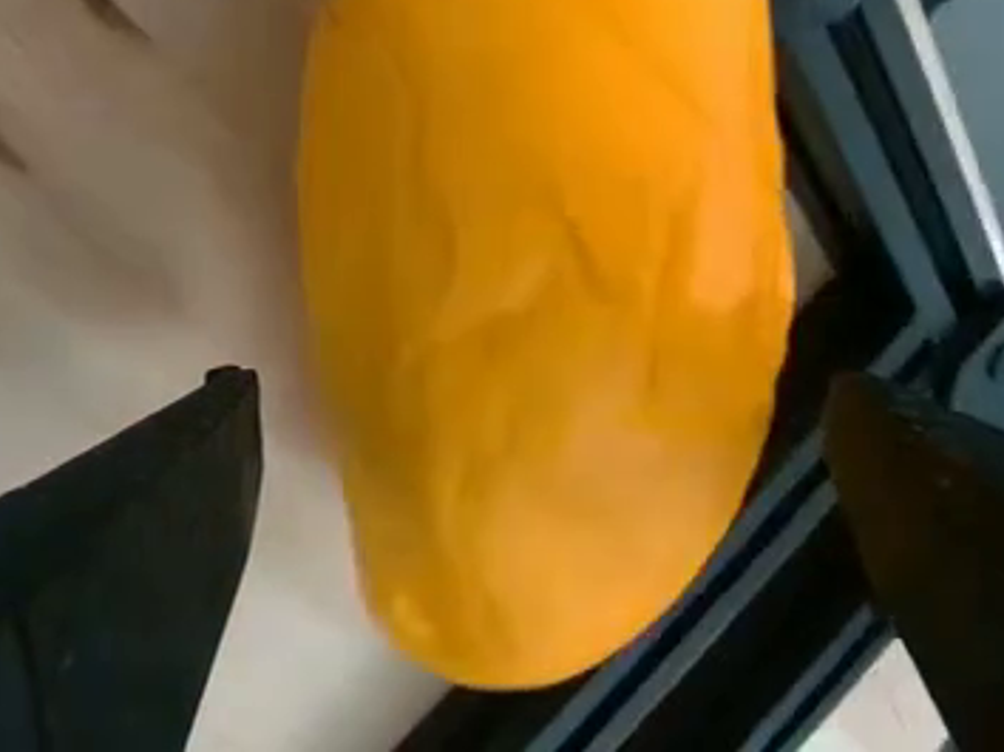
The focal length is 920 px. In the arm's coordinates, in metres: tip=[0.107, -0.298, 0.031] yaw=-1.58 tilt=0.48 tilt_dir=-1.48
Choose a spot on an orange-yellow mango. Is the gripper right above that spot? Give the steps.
Orange-yellow mango: pixel (537, 217)
Where the gripper would land: (562, 406)
Offset right in the image ≈ -0.009 m
Offset up in the image ≈ 0.026 m
Image right, in the arm's axes = (cos(yaw), sin(yaw)) = (cos(-1.58), sin(-1.58)) = (-0.009, -1.000)
Image up, in the arm's axes = (-sin(yaw), cos(yaw)) = (1.000, -0.009)
Move = offset right × image right + offset up × image up = -0.009 × (-0.009, -1.000) + 0.026 × (1.000, -0.009) = (0.026, 0.009) m
Target = tip + move = (0.107, -0.298) + (0.026, 0.009) = (0.133, -0.289) m
Distance to move = √(0.026² + 0.009²) = 0.028 m
Lined up (within 0.02 m)? 0.028 ≥ 0.02, so no
